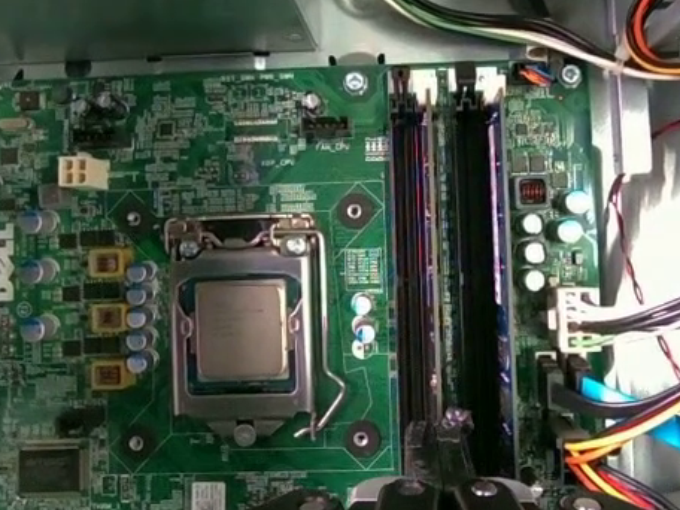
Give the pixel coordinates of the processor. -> (242, 324)
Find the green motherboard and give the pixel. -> (239, 136)
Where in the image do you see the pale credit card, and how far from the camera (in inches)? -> No pale credit card in this image
